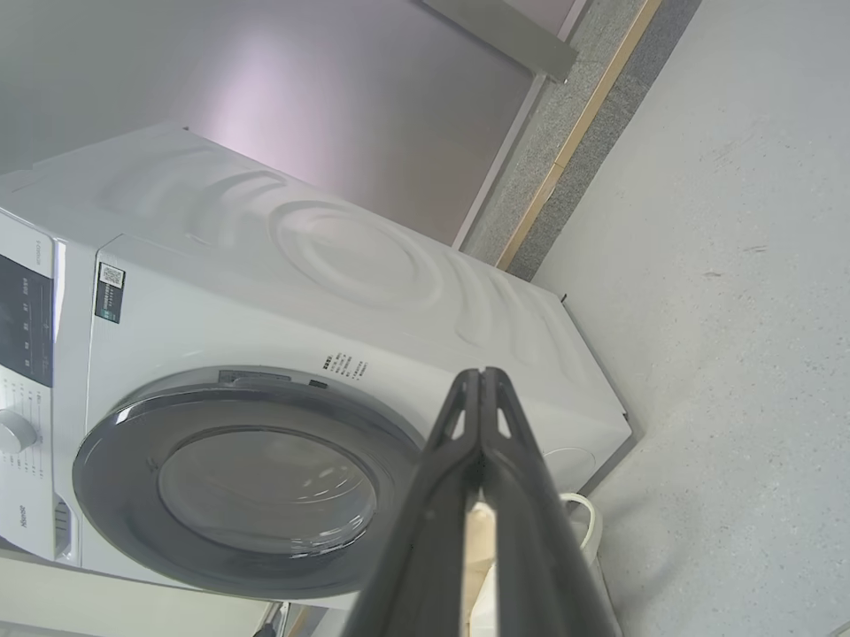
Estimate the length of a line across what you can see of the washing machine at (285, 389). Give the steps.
True span ≈ 66.2 cm
Endpoints: (254, 597), (316, 190)
Span in pixels = √((316 − 254)² + (597 − 190)²) = 412 px
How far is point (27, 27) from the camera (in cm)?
96.3
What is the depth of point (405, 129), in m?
1.22
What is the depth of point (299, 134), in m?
1.18
